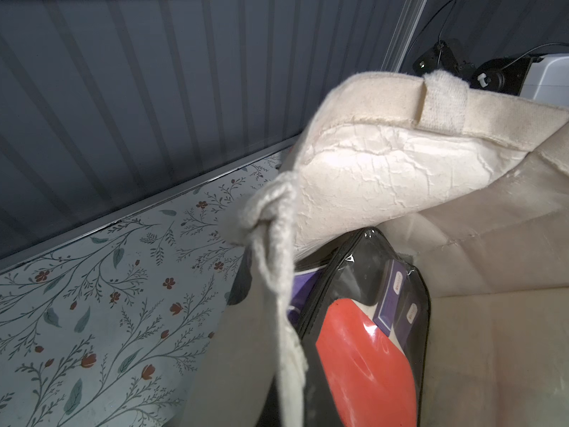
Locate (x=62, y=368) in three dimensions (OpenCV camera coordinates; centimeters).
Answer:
(-26.8, 17.6, 30.6)

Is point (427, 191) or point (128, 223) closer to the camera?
point (427, 191)

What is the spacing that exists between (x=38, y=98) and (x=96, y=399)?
33.8 centimetres

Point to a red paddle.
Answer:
[363,352]

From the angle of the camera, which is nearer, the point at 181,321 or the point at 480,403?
the point at 480,403

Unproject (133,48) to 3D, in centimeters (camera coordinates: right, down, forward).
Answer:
(-19.3, -20.0, 31.9)

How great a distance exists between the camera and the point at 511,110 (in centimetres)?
12.9

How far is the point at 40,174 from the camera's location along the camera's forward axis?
35.2 centimetres

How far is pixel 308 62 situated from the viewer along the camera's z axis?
50.1cm

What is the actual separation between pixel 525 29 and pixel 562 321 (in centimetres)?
57.5

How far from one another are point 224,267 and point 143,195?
21.8 centimetres

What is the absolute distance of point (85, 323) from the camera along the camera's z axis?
33.6 cm

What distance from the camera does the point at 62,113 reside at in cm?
32.2

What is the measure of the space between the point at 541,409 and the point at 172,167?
0.555m

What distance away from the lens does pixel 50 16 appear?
0.264 metres

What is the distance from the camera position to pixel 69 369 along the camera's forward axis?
30.6 cm

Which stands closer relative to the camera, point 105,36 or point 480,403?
point 480,403

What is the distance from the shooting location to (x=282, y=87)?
1.650 ft
